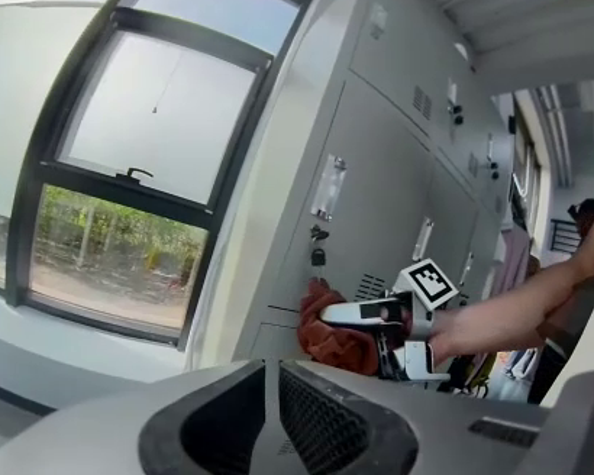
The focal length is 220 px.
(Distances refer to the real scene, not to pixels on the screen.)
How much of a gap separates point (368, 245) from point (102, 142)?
1.10m

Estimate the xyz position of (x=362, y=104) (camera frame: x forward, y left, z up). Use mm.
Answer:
(373, -125, 243)

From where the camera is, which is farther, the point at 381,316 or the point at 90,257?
the point at 90,257

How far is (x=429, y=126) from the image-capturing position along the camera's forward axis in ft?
1.51

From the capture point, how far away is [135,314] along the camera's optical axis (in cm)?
83.5

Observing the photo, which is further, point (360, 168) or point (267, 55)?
point (267, 55)

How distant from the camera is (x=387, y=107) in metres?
0.40

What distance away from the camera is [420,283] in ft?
0.90

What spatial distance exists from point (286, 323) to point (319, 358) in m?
0.12

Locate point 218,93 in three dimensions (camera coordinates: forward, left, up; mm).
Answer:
(878, 341, 674)

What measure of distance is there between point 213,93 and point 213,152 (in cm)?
28.9

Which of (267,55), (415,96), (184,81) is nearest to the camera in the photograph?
(415,96)

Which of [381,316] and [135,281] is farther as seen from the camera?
[135,281]

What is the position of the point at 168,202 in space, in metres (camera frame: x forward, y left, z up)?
(0.833, 0.540, 0.161)

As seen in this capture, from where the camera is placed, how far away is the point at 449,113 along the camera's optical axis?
1.642 feet

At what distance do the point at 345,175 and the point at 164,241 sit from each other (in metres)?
0.84

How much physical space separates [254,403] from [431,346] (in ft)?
0.83

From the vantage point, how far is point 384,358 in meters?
0.26

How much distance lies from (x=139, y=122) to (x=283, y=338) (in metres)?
1.03

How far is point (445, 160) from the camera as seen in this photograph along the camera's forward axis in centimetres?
49.9

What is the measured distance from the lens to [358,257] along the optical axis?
405 millimetres

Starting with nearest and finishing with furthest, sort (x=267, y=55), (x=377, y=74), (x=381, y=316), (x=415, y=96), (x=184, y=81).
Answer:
(x=381, y=316), (x=377, y=74), (x=415, y=96), (x=184, y=81), (x=267, y=55)

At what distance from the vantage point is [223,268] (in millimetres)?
576
